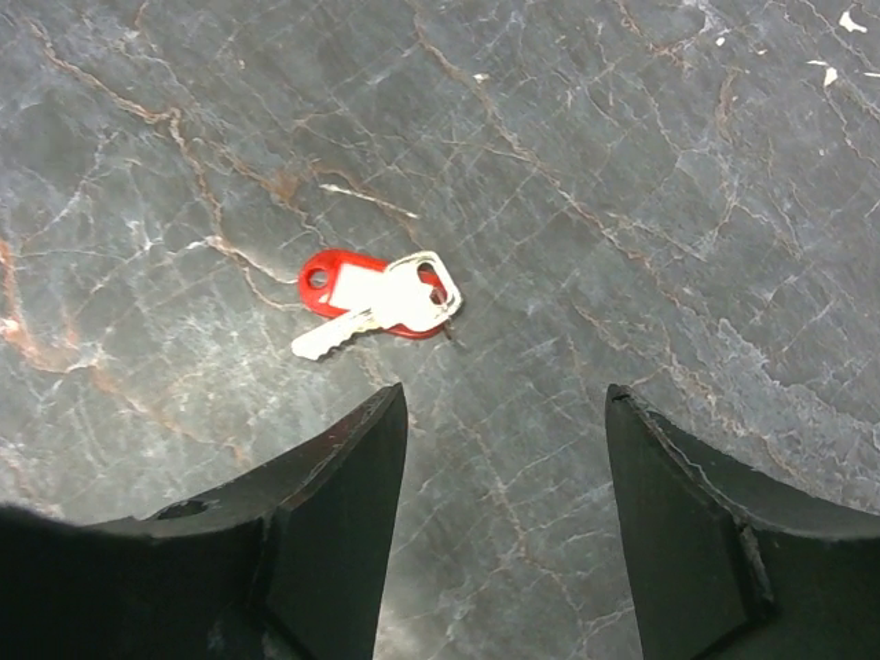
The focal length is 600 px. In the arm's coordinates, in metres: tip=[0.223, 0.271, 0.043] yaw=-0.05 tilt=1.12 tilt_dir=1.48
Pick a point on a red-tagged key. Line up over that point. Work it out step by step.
Red-tagged key: at (337, 274)
Going straight down, the gripper lands at: (497, 412)
Gap right in the image ≈ -0.051 m
Gap up in the image ≈ 0.042 m
Image right, in the arm's axes = (cos(yaw), sin(yaw)) = (cos(-0.05), sin(-0.05)) = (0.999, -0.050)
Image up, in the arm's axes = (-sin(yaw), cos(yaw)) = (0.050, 0.999)
Move = gap right × image right + gap up × image up = -0.051 × (0.999, -0.050) + 0.042 × (0.050, 0.999) = (-0.049, 0.045) m
Goal = tip + move = (0.223, 0.271) + (-0.049, 0.045) = (0.174, 0.316) m
Length of the move = √((-0.049)² + 0.045²) = 0.067 m
Lined up already (within 0.02 m)? 0.067 ≥ 0.02, so no
